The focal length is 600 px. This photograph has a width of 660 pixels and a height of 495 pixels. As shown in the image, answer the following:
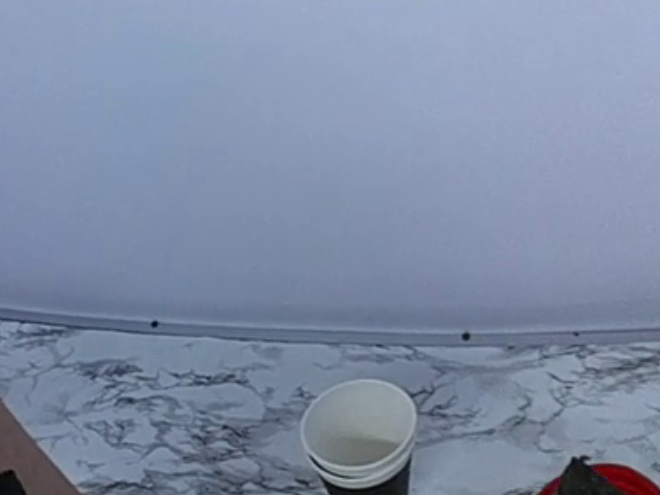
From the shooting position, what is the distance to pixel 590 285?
627 mm

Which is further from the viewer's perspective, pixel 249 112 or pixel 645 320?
pixel 645 320

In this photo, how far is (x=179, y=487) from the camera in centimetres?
56.6

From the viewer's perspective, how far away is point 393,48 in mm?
523

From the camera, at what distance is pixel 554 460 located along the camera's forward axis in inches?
20.64

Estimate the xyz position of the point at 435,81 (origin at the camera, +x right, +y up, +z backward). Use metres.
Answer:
(0.097, 0.150, -0.533)

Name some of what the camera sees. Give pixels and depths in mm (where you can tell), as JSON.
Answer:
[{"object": "red cup", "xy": [636, 483]}, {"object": "nested cups", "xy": [361, 448], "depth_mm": 489}]

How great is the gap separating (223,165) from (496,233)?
0.974 ft

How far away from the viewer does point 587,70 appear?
495 mm

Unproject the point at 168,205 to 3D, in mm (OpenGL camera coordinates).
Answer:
(-186, 48, -683)

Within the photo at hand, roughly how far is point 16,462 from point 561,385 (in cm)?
51.7

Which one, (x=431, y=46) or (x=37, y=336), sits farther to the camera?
(x=37, y=336)

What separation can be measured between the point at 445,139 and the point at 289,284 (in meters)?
0.26

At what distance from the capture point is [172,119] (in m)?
0.61

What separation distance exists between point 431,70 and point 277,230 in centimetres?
25.1

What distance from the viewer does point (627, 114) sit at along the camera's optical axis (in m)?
0.51

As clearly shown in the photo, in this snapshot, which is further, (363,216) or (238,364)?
(238,364)

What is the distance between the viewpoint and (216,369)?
698 mm
